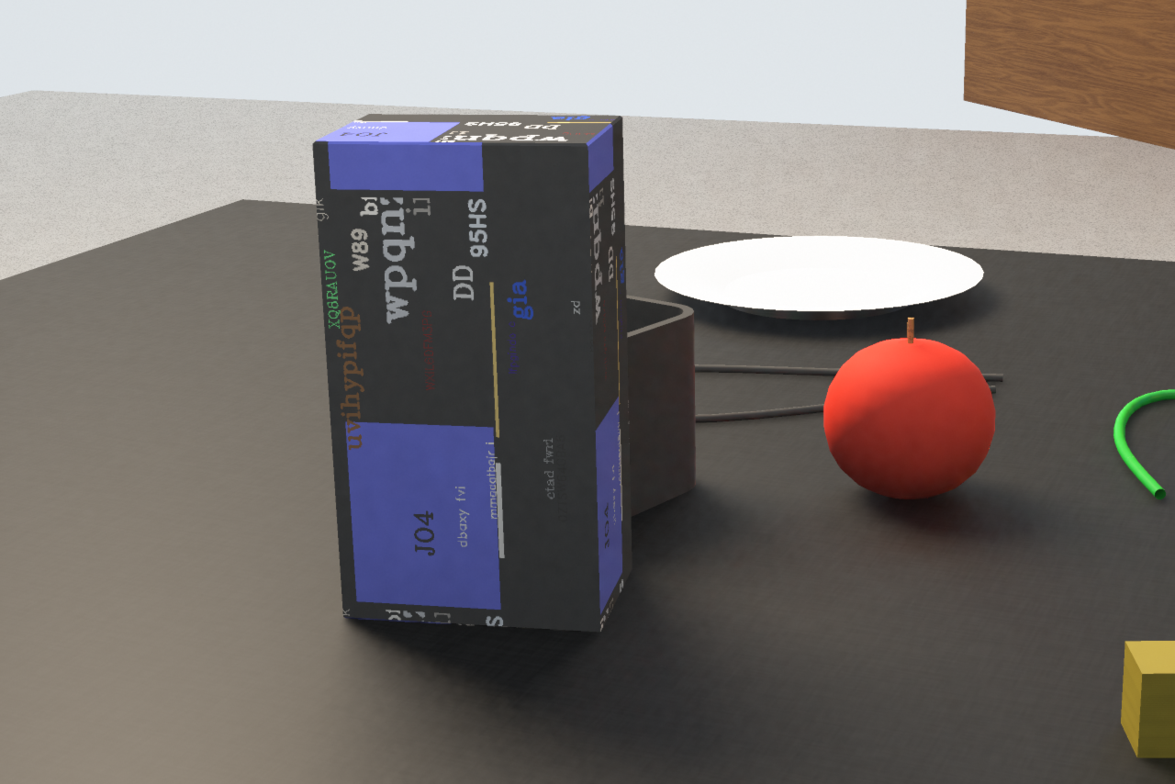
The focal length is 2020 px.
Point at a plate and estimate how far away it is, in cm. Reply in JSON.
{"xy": [819, 275], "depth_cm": 117.4}
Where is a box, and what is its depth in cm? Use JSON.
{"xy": [477, 366], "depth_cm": 67.4}
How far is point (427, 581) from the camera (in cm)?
70.0
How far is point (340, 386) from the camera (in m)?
0.686
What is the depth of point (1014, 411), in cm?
92.5
